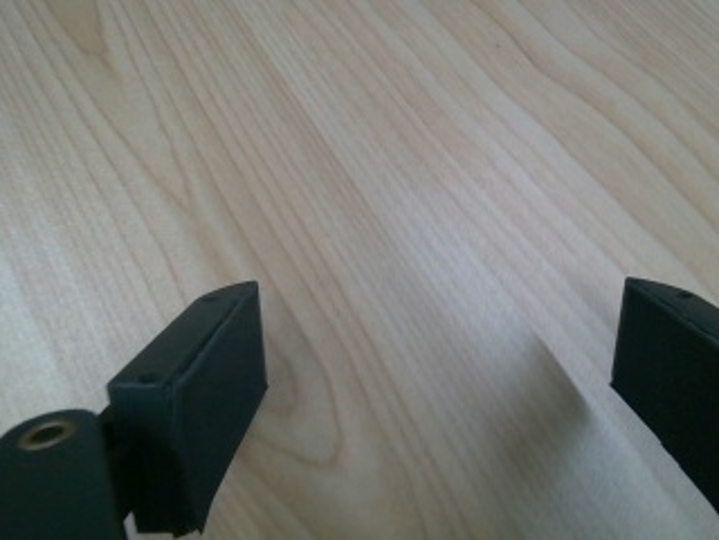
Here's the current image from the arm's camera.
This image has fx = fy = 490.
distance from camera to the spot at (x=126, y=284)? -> Roughly 0.110 metres
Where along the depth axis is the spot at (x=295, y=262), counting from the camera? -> Roughly 0.114 metres
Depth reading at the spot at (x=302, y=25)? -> Roughly 0.143 metres
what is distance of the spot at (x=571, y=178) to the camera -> Roughly 0.128 metres
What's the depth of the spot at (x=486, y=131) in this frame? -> Roughly 0.132 metres
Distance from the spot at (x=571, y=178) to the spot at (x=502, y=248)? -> Roughly 0.031 metres
